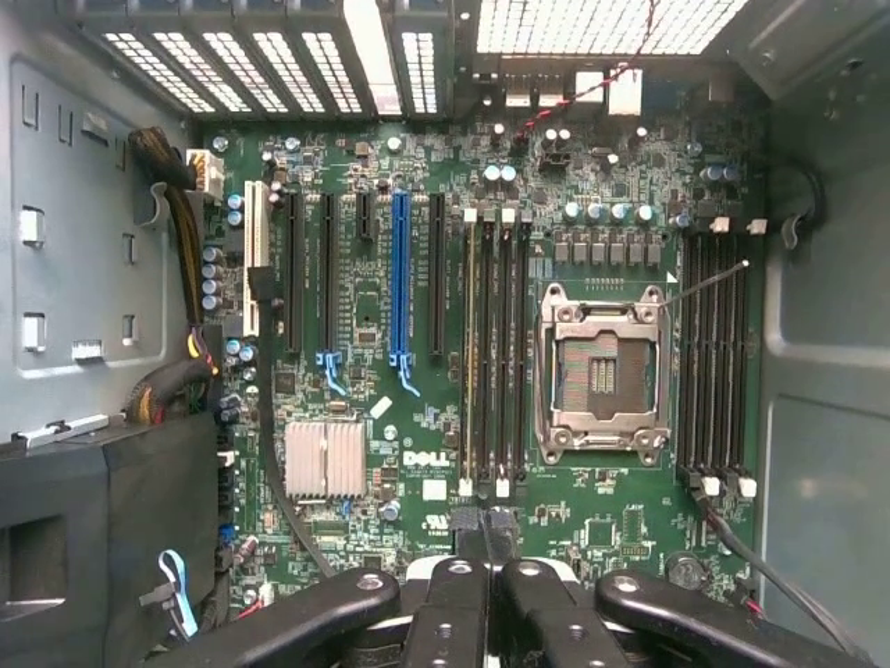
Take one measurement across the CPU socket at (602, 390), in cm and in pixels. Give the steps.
Physical size ≈ 8.4 cm
Edge pixels: (602, 302), (602, 450)
Size in the image = 450 - 302 = 148 px
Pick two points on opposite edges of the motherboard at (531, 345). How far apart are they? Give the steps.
Physical size ≈ 30.6 cm
Edge pixels: (227, 354), (758, 340)
Size in the image = sqrt((758 - 227)^2 + (354 - 340)^2) = 531 px
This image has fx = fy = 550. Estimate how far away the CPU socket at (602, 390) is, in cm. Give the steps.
Depth = focal length * physical size / size in the image = 550 * 8.4 / 148 = 31.2 cm
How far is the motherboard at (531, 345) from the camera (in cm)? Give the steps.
Depth = focal length * physical size / size in the image = 550 * 30.6 / 531 = 31.7 cm
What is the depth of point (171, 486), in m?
0.25
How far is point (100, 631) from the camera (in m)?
0.20
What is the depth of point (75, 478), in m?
0.20
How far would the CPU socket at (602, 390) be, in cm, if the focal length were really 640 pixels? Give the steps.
Depth = focal length * physical size / size in the image = 640 * 8.4 / 148 = 36.3 cm
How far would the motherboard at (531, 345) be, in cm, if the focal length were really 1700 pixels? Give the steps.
Depth = focal length * physical size / size in the image = 1700 * 30.6 / 531 = 98.0 cm
